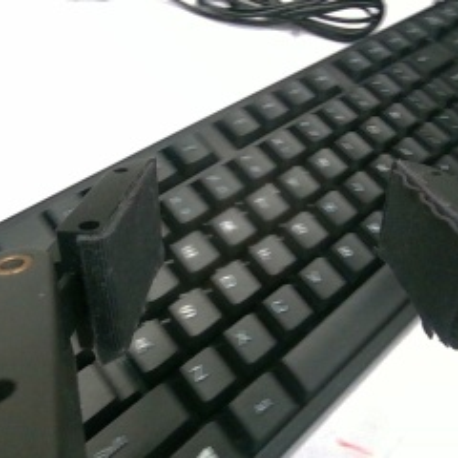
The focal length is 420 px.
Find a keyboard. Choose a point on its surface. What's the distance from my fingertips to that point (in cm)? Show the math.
Where the fingertips would meet: at (262, 210), depth ≈ 10.8 cm
Keyboard: at (279, 310), depth ≈ 15.2 cm
Ahead = object depth - fingertip depth = 15.2 - 10.8 = 4.4 cm
Right of the fingertips ≈ 0.8 cm
Down from the fingertips ≈ 3.4 cm
Total distance = sqrt(ahead^2 + right^2 + down^2) = sqrt(4.4^2 + 0.8^2 + 3.4^2) = 5.6 cm
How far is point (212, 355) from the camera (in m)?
0.141
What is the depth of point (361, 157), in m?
0.195
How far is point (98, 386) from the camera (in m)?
0.130
